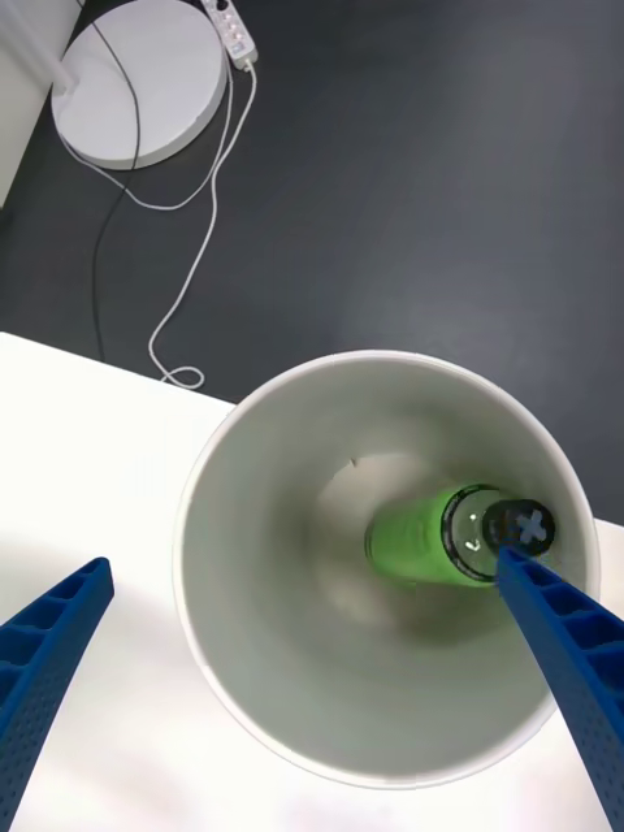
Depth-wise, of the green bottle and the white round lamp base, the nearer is the green bottle.
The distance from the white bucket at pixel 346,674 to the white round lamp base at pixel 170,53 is 179.5 cm.
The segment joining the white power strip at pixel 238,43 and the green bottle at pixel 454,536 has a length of 171.3 cm.
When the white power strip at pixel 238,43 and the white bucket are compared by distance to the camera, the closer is the white bucket.
